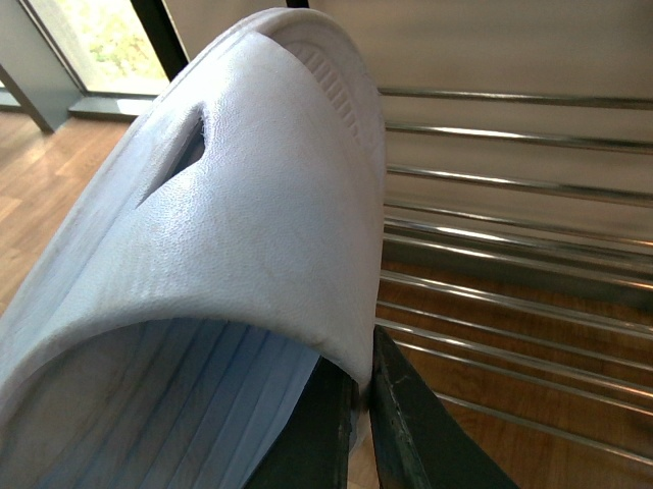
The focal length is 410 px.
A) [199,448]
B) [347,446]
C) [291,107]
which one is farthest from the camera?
[199,448]

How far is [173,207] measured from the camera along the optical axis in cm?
7.1

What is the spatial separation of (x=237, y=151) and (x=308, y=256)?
0.082 feet

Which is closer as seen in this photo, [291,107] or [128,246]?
[128,246]

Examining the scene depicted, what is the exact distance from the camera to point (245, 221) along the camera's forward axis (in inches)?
2.74

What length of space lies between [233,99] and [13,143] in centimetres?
159.6

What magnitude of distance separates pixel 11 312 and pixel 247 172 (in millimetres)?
60

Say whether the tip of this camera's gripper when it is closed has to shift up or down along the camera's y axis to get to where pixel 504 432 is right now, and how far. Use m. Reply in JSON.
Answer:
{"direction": "down", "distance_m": 0.224}

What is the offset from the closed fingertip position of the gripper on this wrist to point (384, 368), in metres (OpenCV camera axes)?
(0.003, 0.000, -0.023)

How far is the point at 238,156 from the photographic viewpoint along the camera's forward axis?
77 millimetres

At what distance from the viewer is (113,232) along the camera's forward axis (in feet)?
0.242

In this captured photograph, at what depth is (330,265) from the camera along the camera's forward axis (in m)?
0.076

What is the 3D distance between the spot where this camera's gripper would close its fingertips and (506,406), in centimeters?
55.1

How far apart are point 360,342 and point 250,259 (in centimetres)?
2.7

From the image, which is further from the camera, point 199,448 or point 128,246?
point 199,448

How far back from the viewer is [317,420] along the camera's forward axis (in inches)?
2.58

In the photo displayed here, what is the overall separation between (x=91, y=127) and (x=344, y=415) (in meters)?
1.485

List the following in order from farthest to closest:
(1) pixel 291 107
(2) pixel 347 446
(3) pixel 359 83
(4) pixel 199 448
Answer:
1. (3) pixel 359 83
2. (4) pixel 199 448
3. (1) pixel 291 107
4. (2) pixel 347 446

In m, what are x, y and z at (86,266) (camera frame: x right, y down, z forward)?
(-0.043, 0.003, 0.072)

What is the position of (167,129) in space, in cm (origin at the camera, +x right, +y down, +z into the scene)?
(-3.4, -2.6, 8.7)

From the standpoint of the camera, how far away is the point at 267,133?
0.082 meters

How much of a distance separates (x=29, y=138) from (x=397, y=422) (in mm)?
1621

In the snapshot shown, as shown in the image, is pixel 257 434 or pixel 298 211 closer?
pixel 298 211

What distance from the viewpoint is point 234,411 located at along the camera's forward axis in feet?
0.426

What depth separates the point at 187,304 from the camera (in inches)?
2.39

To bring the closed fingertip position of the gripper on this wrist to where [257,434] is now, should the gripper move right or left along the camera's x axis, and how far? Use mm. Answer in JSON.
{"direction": "left", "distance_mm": 29}

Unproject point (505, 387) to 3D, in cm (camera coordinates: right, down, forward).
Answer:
(25.2, 19.5, 56.8)
